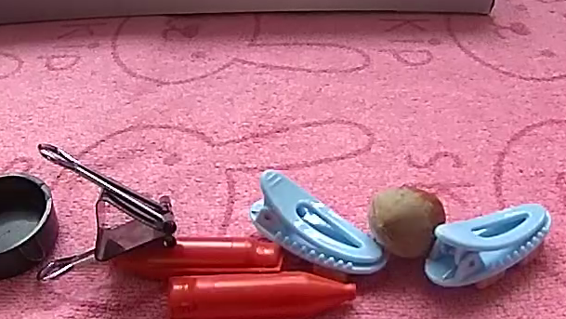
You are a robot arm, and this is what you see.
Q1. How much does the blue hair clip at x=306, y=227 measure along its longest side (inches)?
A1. 1.3in.

